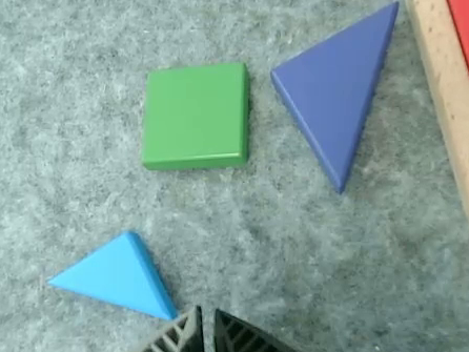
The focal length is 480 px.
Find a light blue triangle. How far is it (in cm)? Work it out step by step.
Position in the image: (114, 276)
Edge pixels: (111, 302), (132, 232)
Span in the image = sqrt((132 - 111)^2 + (302 - 232)^2) = 73 px
Actual span: about 2.5 cm
Distance = focal length * actual span / span in the image = 480 * 2.5 / 73 = 16.4 cm
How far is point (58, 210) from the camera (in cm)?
17.9
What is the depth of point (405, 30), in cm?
16.6
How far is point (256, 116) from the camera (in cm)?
17.0
